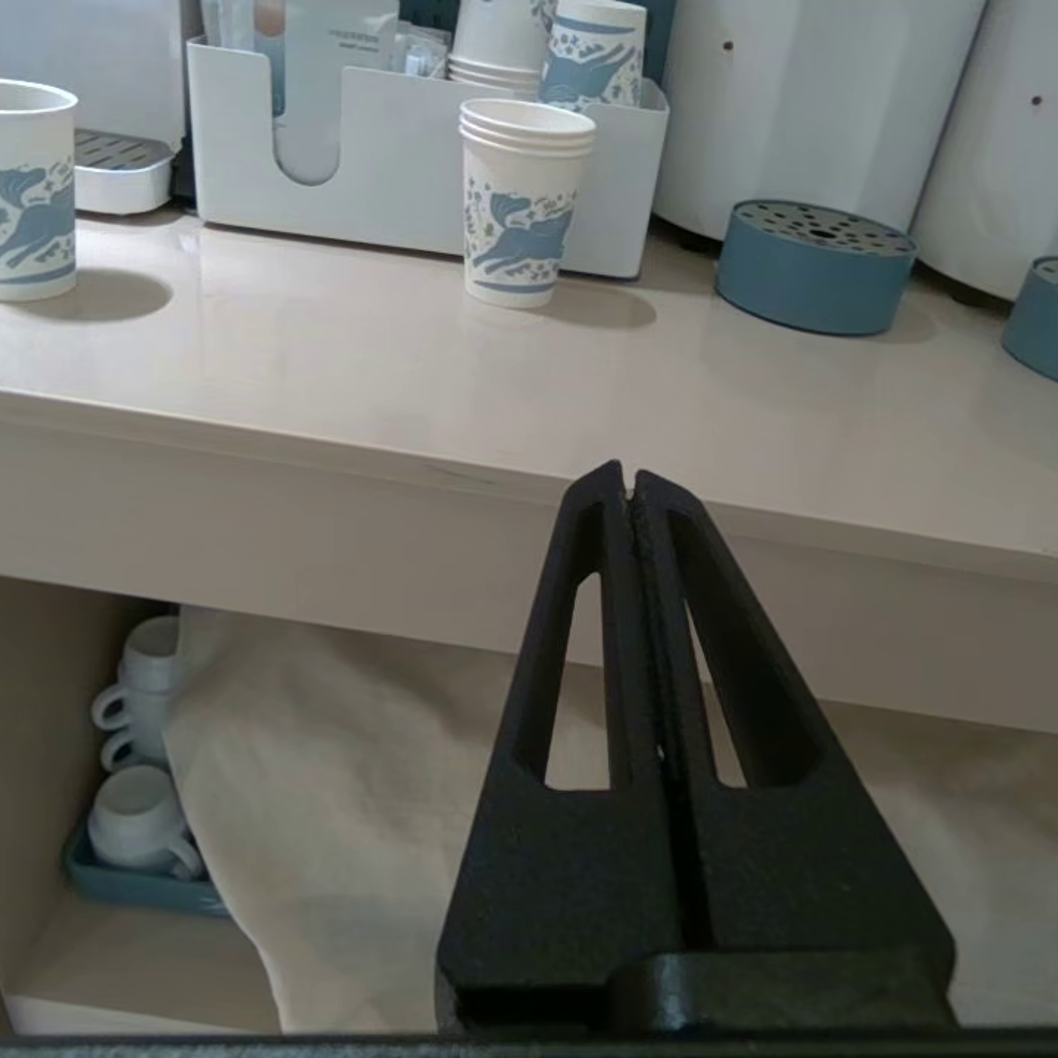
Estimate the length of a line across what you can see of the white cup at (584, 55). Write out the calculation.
True size ≈ 5.4 cm
Opposite edges: (549, 53), (643, 59)
Size in the image = √((643 - 549)² + (59 - 53)²) = 94 px
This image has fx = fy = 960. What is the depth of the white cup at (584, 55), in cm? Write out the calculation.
Depth = focal length · true size / size in the image = 960 · 5.4 / 94 = 55.1 cm
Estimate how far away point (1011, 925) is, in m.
0.69
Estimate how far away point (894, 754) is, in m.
0.68
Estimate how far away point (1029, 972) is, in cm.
69.8
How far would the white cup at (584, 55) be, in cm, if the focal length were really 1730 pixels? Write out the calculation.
Depth = focal length · true size / size in the image = 1730 · 5.4 / 94 = 99.4 cm
